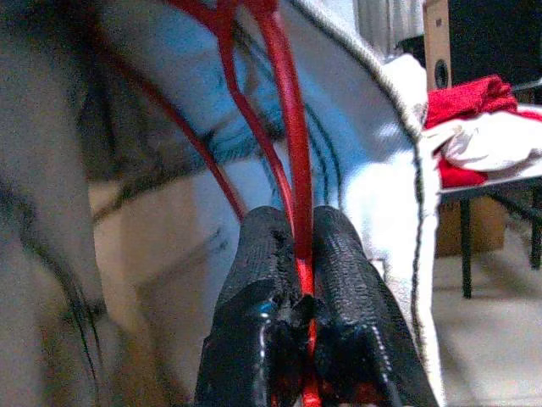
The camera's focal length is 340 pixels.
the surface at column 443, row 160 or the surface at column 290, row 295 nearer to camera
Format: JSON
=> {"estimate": "surface at column 290, row 295"}
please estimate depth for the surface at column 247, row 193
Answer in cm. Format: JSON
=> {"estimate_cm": 13.1}
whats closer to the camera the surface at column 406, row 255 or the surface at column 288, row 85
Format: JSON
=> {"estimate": "surface at column 288, row 85"}
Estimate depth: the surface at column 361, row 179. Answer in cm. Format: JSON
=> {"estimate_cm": 10.6}
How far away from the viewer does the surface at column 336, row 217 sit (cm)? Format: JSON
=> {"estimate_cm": 8.2}
